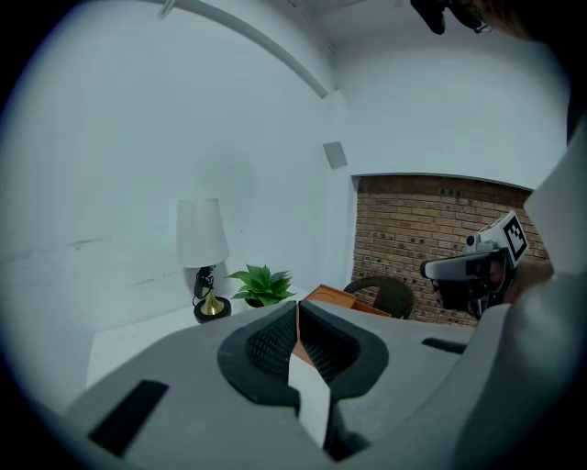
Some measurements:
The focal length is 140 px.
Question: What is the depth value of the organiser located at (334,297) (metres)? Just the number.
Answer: 0.430

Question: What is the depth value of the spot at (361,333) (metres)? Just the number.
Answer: 0.053

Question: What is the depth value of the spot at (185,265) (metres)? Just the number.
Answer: 0.297

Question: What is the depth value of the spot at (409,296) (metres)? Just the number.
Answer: 0.646

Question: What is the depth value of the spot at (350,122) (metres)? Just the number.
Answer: 0.945

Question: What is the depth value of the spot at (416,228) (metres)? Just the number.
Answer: 0.908

